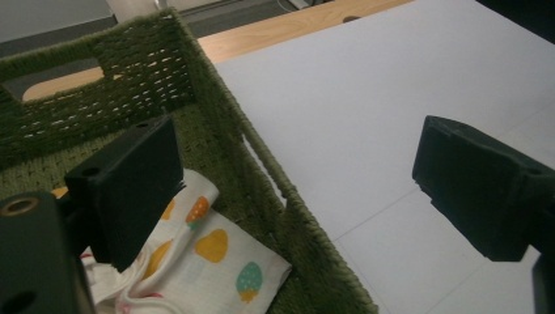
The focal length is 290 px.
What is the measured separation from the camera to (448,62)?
0.447 meters

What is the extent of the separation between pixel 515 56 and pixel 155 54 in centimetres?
55.0

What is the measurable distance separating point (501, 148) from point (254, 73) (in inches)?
14.45

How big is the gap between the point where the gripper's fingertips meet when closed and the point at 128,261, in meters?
0.064

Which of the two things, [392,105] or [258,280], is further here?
[392,105]

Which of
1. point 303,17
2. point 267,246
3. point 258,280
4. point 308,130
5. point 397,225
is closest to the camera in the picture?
point 258,280

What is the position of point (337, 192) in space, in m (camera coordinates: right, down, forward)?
(0.064, 0.038, 0.305)

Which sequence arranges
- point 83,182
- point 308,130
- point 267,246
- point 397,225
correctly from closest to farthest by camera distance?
point 83,182
point 267,246
point 397,225
point 308,130

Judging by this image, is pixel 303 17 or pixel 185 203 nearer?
pixel 185 203

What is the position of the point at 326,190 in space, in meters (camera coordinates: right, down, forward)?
(0.053, 0.036, 0.305)

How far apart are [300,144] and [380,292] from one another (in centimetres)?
17.3

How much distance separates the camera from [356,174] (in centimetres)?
31.9

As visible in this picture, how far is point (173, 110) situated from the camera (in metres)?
0.351

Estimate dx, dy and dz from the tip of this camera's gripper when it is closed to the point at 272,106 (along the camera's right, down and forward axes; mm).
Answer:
(-11, -61, 263)

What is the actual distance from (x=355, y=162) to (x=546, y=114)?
0.301 meters

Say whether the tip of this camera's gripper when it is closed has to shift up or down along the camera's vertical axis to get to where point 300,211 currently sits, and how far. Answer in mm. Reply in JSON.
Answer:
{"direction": "down", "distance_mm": 36}

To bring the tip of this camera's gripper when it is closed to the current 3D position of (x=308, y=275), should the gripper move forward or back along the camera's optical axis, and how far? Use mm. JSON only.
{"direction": "forward", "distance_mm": 105}

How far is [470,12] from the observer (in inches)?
21.01

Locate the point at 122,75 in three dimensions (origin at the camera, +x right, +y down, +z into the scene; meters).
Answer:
(-0.164, -0.087, 0.299)

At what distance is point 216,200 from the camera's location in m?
0.288

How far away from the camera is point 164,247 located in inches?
10.00

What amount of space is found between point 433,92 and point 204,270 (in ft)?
1.248

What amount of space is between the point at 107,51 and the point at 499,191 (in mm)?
322

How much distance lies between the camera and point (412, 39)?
1.556 feet

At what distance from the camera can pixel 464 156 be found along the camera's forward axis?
0.249ft

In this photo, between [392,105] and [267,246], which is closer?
[267,246]

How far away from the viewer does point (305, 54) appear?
0.439m
